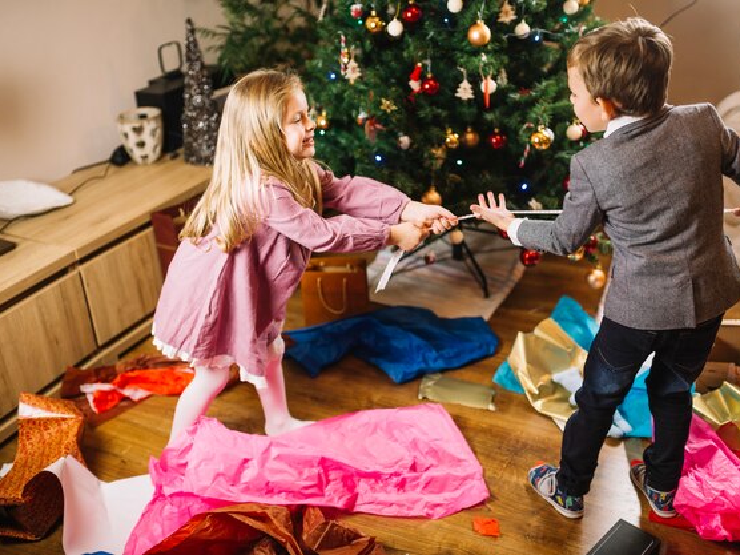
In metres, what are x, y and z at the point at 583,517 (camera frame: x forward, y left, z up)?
(1.91, -0.56, -0.62)

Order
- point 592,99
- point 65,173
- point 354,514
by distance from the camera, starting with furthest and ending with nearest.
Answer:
1. point 65,173
2. point 354,514
3. point 592,99

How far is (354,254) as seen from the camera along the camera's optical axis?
331cm

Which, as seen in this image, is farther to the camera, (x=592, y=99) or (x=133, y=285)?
(x=133, y=285)

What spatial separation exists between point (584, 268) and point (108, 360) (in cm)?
193

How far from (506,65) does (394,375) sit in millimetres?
1119

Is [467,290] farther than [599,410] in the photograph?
Yes

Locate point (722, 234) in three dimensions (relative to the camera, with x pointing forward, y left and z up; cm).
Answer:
(155, -74, 9)

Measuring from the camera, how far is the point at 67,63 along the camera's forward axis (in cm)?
286

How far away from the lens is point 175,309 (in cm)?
193

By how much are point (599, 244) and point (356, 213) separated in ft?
3.32

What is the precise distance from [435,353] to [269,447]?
0.74 m

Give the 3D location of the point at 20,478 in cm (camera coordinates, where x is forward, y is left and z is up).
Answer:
(197, 94, -54)

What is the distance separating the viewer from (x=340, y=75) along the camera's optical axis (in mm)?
2605

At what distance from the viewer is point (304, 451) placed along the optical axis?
1.99 metres

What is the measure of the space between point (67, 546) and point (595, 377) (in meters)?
1.37

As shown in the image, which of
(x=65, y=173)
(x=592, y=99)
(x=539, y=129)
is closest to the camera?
(x=592, y=99)

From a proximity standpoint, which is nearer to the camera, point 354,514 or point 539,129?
point 354,514

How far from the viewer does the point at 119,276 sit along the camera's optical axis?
2.60 metres

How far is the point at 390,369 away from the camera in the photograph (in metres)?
2.47

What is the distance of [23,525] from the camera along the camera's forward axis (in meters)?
1.89

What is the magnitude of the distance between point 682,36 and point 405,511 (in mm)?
2577

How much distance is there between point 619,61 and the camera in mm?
1426
